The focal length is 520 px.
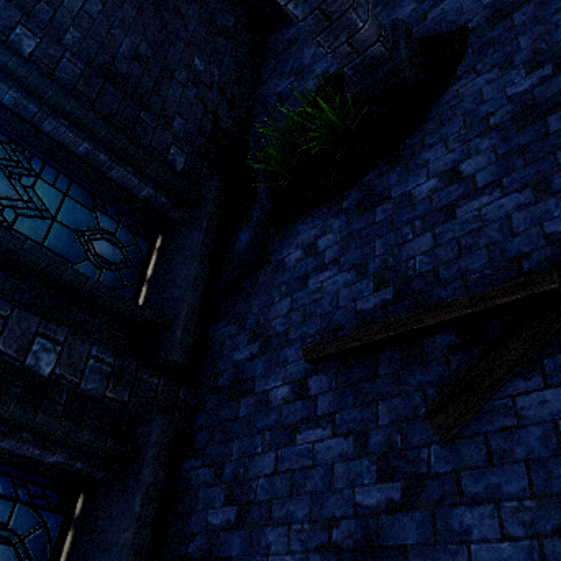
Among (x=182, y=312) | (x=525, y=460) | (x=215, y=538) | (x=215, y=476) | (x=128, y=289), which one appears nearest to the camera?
(x=525, y=460)

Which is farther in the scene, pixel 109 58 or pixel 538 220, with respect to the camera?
pixel 109 58

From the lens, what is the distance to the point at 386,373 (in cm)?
374

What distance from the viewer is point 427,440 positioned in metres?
3.25

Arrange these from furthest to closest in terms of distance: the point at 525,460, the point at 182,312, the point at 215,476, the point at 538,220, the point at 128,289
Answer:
the point at 128,289 > the point at 182,312 > the point at 215,476 > the point at 538,220 > the point at 525,460

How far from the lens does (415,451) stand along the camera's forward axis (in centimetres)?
326

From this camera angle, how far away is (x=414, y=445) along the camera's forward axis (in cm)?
330

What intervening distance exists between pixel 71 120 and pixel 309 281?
2.90 m

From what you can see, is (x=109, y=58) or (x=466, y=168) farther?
(x=109, y=58)

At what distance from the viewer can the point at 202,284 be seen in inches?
214

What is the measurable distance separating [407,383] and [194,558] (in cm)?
226

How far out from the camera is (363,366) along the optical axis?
3926 mm

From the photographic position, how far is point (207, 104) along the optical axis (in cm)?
735

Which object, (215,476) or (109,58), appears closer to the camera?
(215,476)

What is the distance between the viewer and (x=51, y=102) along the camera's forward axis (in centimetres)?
514

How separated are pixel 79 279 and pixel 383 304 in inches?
102

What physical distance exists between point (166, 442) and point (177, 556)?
0.93 metres

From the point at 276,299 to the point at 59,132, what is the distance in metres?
2.76

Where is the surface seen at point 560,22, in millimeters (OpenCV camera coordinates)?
(2257, -2083, 4308)

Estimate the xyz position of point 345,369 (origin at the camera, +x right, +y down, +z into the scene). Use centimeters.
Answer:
(50, 69, 403)

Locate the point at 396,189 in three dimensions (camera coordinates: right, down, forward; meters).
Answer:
(1.03, -0.81, 4.71)

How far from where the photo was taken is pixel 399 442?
338cm

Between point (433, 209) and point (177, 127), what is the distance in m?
3.78
